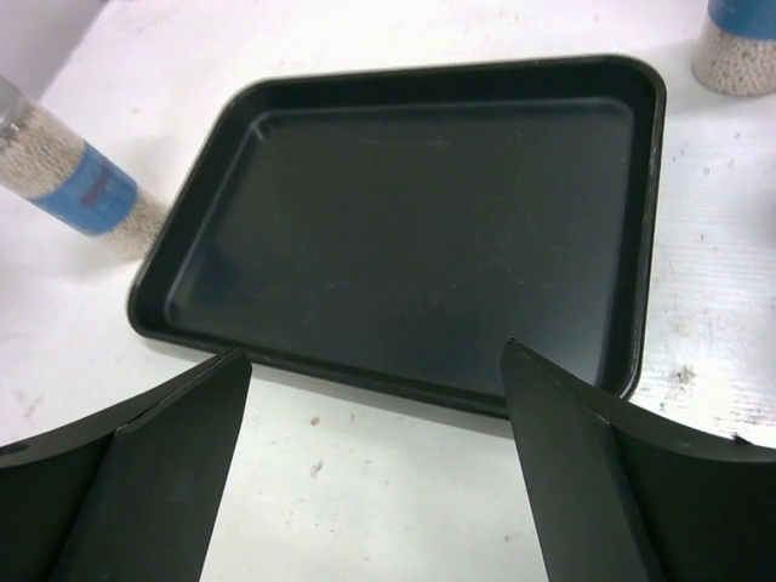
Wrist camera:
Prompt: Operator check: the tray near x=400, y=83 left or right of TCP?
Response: right

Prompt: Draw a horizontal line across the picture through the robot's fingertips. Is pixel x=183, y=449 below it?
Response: yes

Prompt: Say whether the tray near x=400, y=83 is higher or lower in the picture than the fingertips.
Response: higher

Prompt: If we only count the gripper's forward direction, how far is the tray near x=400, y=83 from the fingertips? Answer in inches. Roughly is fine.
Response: 11

